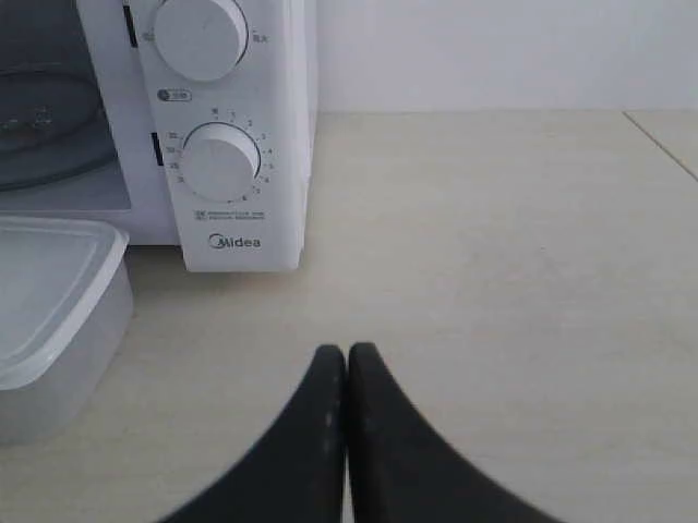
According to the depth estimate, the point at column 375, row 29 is 24.1 in from the camera.
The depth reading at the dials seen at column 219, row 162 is 12.6 in.
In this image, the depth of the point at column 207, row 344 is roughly 13.9 in.
